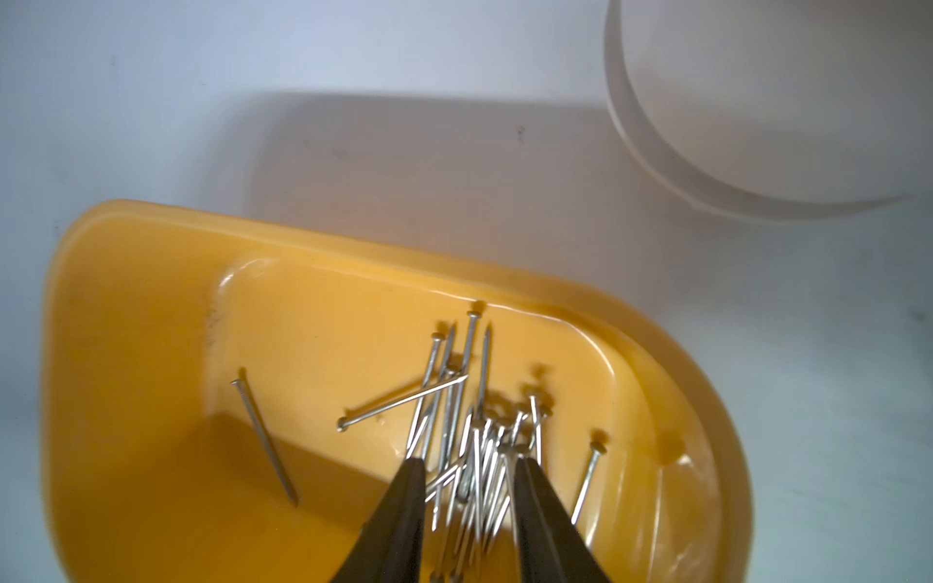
Operator: How far does the shallow yellow plastic storage box @ <182, 296> sit from the gripper fingertips?
Robot: Roughly 6.5in
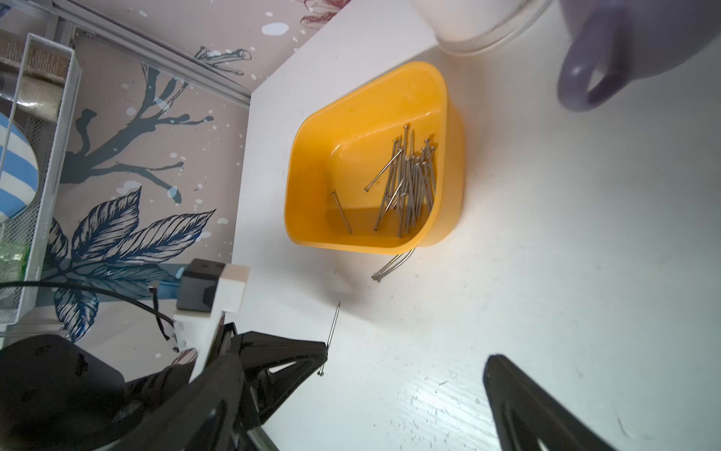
Operator: How far does the lilac ceramic mug @ <634, 38> sit from the gripper fingertips?
Robot: Roughly 7.7in
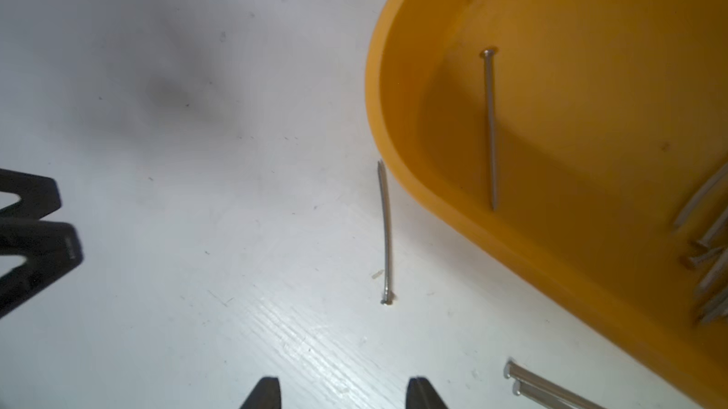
Operator: How far does the shallow yellow-orange plastic storage box @ <635, 38> sit from the gripper fingertips?
Robot: Roughly 7.5in
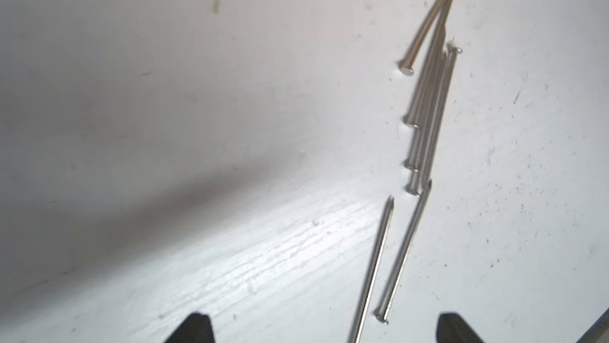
Operator: How far does the nail @ <388, 210> sit from the gripper fingertips?
Robot: Roughly 3.4in
